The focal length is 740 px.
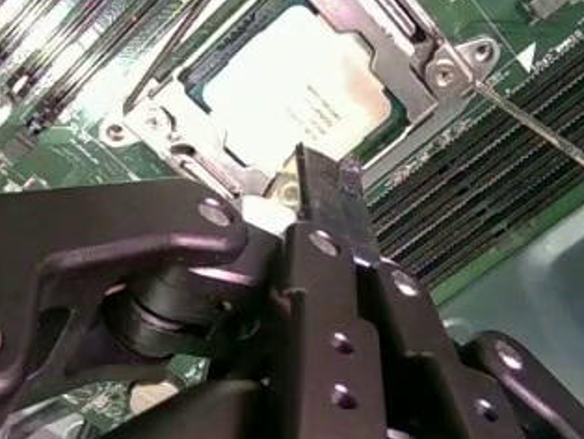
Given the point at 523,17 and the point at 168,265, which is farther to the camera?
the point at 523,17

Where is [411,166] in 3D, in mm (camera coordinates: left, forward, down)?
(-37, 229, -16)

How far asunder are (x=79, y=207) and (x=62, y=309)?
0.046ft

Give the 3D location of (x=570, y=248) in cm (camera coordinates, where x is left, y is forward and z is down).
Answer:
(-8.9, 23.9, 0.9)

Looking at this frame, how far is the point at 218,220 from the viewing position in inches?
4.45

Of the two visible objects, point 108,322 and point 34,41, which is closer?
point 108,322

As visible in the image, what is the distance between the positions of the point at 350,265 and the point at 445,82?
4.38 inches

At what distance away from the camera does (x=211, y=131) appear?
213 mm

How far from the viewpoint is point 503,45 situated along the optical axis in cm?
21.3

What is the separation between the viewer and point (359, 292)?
122 millimetres

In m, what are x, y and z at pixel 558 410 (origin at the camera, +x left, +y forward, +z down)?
(-0.039, 0.110, 0.028)

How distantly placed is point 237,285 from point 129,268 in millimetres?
19

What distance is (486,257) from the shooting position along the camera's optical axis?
0.806ft

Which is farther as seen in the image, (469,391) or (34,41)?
(34,41)

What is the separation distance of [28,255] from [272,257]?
0.045 metres

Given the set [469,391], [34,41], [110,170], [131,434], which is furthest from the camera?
[110,170]

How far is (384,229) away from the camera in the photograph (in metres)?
0.240

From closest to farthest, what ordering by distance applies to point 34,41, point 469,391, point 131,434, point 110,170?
point 131,434 < point 469,391 < point 34,41 < point 110,170

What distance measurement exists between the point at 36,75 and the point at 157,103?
0.035m

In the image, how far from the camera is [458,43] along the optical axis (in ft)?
0.696

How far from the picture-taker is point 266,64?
0.668 feet

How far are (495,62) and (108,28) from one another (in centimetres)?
11.0

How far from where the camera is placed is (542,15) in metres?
0.203
